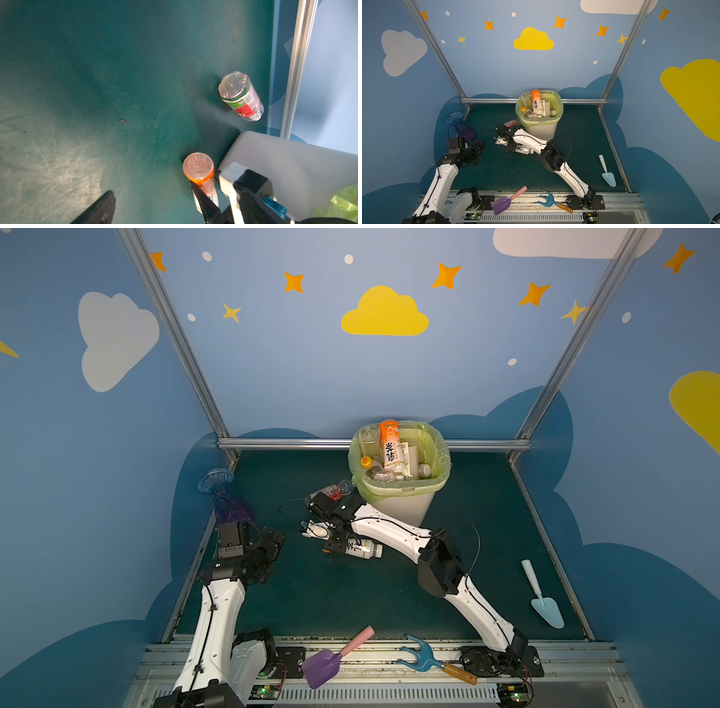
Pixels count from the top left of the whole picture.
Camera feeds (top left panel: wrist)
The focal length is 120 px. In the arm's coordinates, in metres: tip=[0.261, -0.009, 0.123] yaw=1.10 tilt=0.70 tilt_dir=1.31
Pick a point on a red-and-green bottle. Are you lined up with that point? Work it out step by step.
Red-and-green bottle: pixel (246, 102)
Going straight down, the gripper lands at: (124, 139)
Gap right in the picture ≈ 0.233 m
Gap up in the picture ≈ 0.028 m
Picture right, in the arm's axes = (cos(yaw), sin(yaw)) = (cos(1.10), sin(1.10)) = (0.454, 0.891)
Picture up, in the arm's axes = (-sin(yaw), cos(yaw)) = (-0.891, 0.454)
Move = gap right · picture right + gap up · picture up = 0.233 · (0.454, 0.891) + 0.028 · (-0.891, 0.454) = (0.081, 0.220) m
New position = tip + move = (0.261, -0.009) + (0.081, 0.220) = (0.342, 0.211) m
Distance to move = √(0.081² + 0.220²) = 0.234 m
Lined up (within 0.02 m)? 0.234 ≥ 0.02, so no
